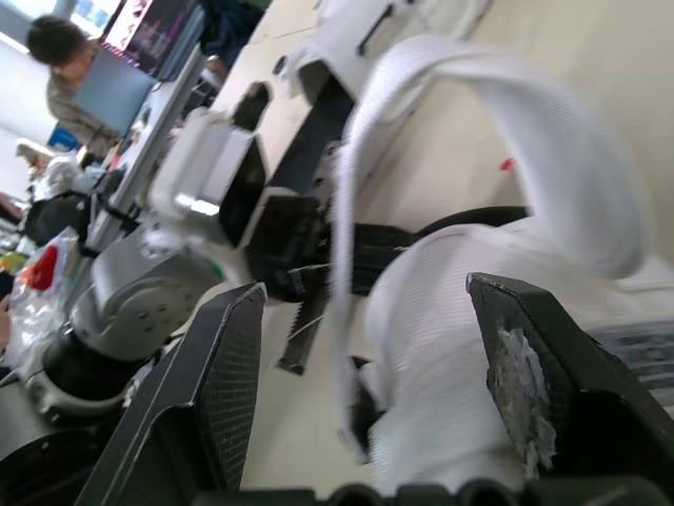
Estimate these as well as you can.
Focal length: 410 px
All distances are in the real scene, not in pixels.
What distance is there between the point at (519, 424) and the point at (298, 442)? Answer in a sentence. That's roughly 17.4 centimetres.
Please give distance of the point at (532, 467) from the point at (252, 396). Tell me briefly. Estimated: 5.4 centimetres.
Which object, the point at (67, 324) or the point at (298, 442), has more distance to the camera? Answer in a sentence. My answer is the point at (67, 324).
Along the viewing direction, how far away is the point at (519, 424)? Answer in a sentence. Its depth is about 7.5 centimetres.
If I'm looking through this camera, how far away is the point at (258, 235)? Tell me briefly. Approximately 18.9 centimetres.
